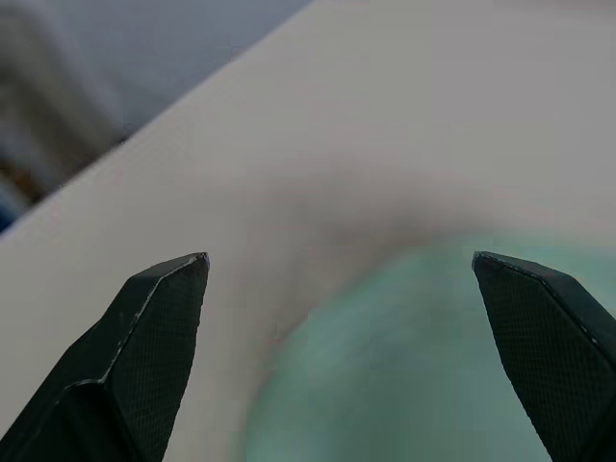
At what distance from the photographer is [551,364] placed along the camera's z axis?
0.070 meters

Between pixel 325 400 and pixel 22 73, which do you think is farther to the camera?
pixel 22 73

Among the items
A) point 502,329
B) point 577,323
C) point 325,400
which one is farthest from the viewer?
point 325,400

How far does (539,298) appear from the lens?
0.074 meters

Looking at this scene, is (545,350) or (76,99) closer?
(545,350)

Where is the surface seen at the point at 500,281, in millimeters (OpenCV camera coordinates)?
(45, 12, 89)

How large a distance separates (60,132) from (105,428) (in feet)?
3.364

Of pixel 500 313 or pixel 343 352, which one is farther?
pixel 343 352

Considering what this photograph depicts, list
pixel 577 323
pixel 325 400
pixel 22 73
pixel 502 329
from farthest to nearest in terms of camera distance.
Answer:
pixel 22 73 > pixel 325 400 > pixel 502 329 > pixel 577 323

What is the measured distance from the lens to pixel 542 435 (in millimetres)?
74

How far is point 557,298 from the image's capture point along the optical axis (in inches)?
2.74

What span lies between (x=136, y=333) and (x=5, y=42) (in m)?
1.098

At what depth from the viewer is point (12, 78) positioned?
2.769 ft

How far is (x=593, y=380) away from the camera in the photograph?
0.060m

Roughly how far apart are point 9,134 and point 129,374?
103.7cm

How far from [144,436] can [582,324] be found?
0.077 m

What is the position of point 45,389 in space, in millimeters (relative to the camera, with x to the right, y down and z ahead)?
(-40, 24, 56)

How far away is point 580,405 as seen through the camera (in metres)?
0.063

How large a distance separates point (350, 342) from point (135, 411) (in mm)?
100

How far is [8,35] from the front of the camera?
83.6 cm

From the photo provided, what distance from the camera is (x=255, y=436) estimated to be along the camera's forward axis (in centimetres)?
12.9

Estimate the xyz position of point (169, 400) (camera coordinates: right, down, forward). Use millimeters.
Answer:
(-27, 33, 74)
